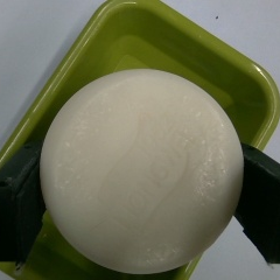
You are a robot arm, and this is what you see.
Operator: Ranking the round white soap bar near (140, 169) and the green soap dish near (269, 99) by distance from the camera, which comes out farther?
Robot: The green soap dish.
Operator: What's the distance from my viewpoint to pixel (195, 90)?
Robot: ~7.8 centimetres.
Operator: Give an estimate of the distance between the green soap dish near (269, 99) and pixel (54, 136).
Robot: ~9.5 centimetres.
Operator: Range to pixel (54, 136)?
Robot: ~7.3 centimetres.
